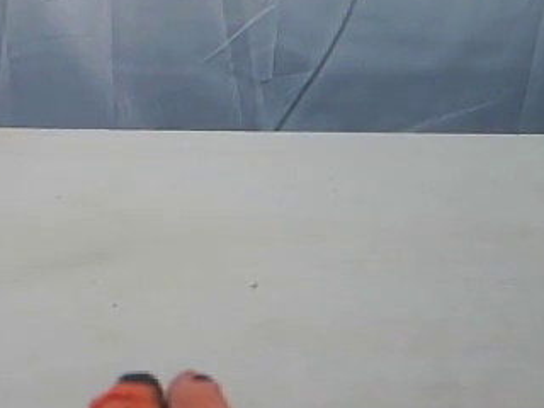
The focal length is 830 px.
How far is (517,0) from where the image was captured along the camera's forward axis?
81.0 cm

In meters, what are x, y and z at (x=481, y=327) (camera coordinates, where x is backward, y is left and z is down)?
(-0.481, -0.114, 0.068)

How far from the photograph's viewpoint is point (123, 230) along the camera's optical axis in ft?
1.771

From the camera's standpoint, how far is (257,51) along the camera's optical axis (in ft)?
2.649

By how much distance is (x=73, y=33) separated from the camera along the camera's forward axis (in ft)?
2.543

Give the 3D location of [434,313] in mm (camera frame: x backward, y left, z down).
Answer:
(-489, -90, 62)

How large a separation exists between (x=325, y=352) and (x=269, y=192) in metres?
0.180

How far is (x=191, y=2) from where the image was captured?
30.66 inches

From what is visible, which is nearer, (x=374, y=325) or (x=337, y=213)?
(x=374, y=325)

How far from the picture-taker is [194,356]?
0.433m

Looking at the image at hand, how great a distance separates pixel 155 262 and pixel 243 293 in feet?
0.199

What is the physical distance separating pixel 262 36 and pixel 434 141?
200 millimetres

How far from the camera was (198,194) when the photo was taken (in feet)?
1.949

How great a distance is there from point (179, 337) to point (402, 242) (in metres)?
0.180

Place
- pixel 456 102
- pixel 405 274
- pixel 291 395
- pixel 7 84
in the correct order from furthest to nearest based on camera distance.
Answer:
pixel 456 102
pixel 7 84
pixel 405 274
pixel 291 395

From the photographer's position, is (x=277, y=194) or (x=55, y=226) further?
(x=277, y=194)

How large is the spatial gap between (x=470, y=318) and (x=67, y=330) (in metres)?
0.224

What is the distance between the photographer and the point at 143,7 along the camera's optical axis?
0.775m

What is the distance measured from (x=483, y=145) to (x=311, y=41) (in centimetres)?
19.6

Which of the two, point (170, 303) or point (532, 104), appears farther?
point (532, 104)

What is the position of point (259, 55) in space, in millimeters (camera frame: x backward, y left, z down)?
(-809, 13, -143)

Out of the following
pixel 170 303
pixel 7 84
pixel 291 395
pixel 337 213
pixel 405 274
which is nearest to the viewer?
pixel 291 395

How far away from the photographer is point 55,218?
0.545m
